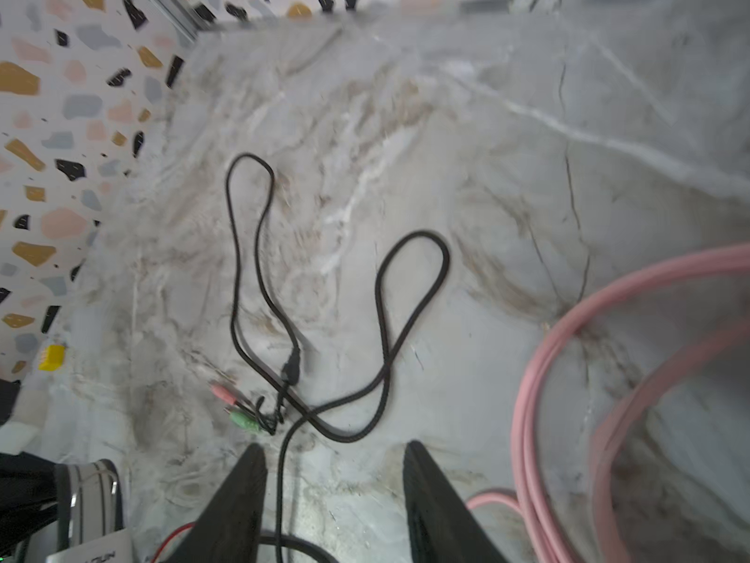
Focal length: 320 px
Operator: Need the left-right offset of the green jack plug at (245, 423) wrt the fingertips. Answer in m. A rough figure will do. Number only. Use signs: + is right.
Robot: -0.07
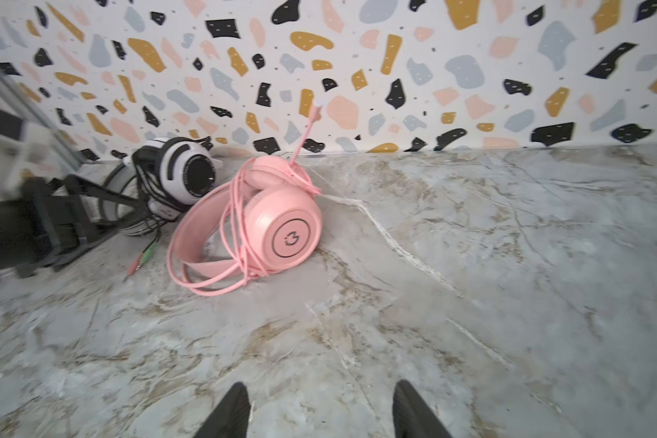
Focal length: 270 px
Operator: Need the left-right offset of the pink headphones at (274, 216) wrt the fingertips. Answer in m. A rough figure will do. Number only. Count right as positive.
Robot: -0.05
